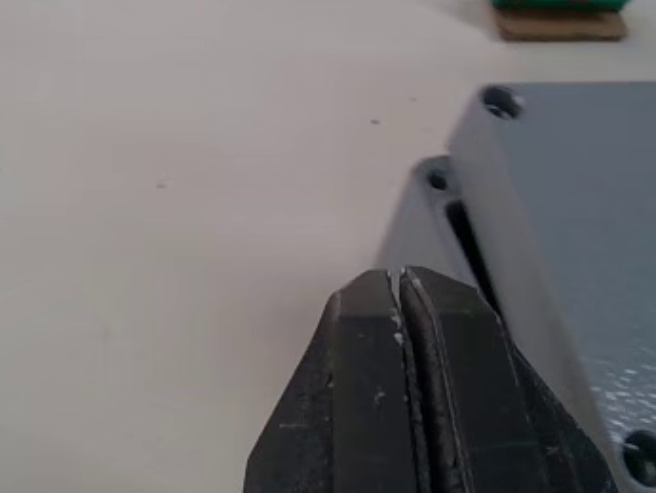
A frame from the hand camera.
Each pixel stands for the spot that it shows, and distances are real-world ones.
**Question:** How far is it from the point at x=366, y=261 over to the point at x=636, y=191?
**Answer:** 6.2 centimeters.

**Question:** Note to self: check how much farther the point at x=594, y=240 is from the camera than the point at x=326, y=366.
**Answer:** 3.9 centimeters.

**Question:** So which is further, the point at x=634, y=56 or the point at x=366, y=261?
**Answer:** The point at x=634, y=56.

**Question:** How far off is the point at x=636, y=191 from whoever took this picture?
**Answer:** 11.8 centimeters.

